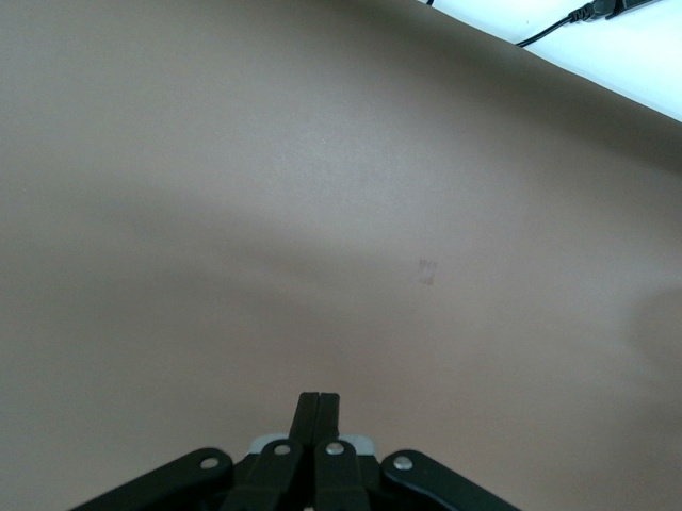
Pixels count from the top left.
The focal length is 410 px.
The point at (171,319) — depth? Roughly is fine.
It's about 0.49 m away.

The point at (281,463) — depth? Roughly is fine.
It's about 0.11 m away.

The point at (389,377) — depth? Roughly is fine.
It's about 0.52 m away.

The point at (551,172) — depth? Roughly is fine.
It's about 0.50 m away.

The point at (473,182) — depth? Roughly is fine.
It's about 0.49 m away.

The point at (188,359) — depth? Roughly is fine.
It's about 0.50 m away.

